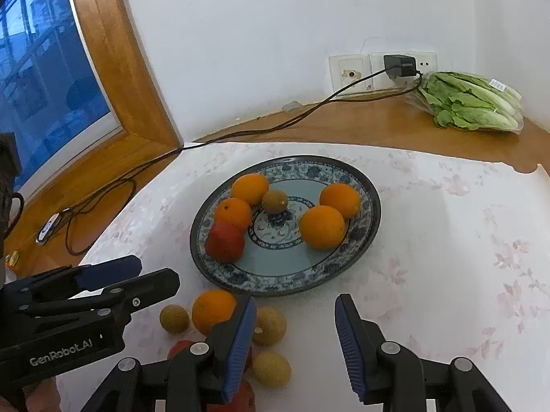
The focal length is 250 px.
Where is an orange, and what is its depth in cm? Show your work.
Location: (322, 228)
Edges: (298, 227), (344, 227)
Apparent size = 344 - 298 = 46 px
True size ≈ 3.5 cm
Depth = focal length * true size / apparent size = 250 * 3.5 / 46 = 19.0 cm
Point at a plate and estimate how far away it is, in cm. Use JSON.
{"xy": [277, 263], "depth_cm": 20.2}
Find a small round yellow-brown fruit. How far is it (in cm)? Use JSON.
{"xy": [270, 320], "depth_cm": 15.0}
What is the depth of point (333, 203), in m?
0.20
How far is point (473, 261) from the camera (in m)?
0.17
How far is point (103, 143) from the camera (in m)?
0.39
